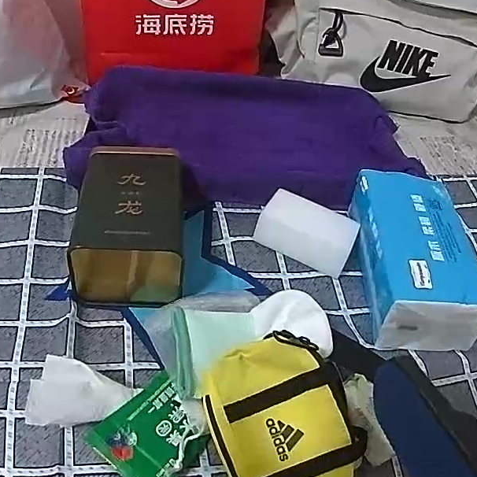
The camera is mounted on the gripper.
Moving the purple folded towel at x=244, y=132 toward the crumpled white tissue: up or down, as seen in the picture?
down

For the crumpled white tissue to end up at the green printed plastic sachet, does it shift right or left?
right

The dark rectangular tin at x=130, y=231 is the goal; which way does the purple folded towel at x=244, y=132 move relative to the camera: farther or closer?
closer

If the purple folded towel at x=244, y=132 were picked up and set down at the crumpled white tissue, which way would it have moved across the image: left or right?
left

Imagine the robot picked up the purple folded towel at x=244, y=132 and placed it at the green printed plastic sachet. Would it have moved the object closer to the camera or farther from the camera?
closer

To get to the crumpled white tissue, must the pale green folded cloth at x=212, y=333 move right or left in the picture?
left

Ignoring left and right, is the crumpled white tissue up or down from the dark rectangular tin at x=130, y=231 in the picture?
down

Based on the image, is the dark rectangular tin at x=130, y=231 more than 1 inch across? Yes or no?
yes

